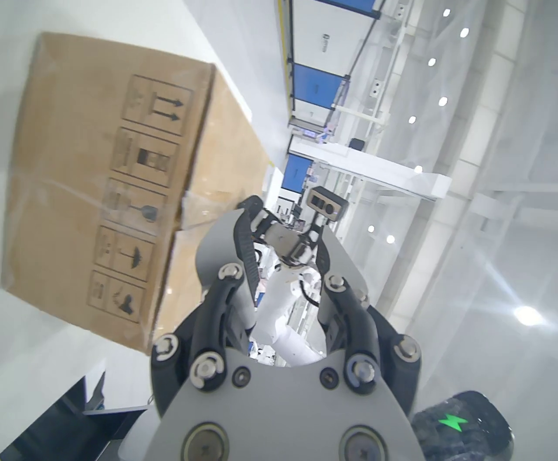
Relative to the camera, point (290, 66) sits at a depth of 3.4 m.
From the camera's viewpoint, the farther of point (505, 223) and point (162, 97) is point (505, 223).
In camera coordinates, point (508, 257) has a depth of 3.4 m.
